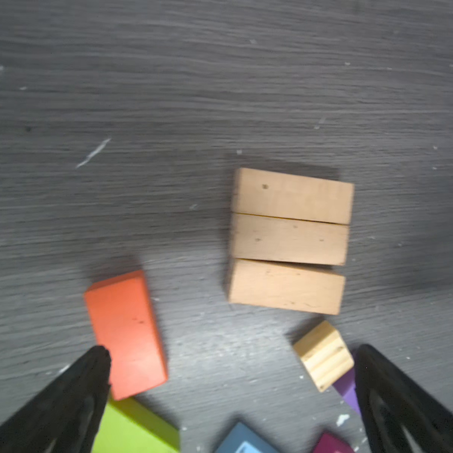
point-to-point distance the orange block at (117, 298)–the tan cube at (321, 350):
13.0 cm
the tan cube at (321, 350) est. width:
3.0 cm
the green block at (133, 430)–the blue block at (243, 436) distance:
6.9 cm
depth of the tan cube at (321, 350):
16.4 cm
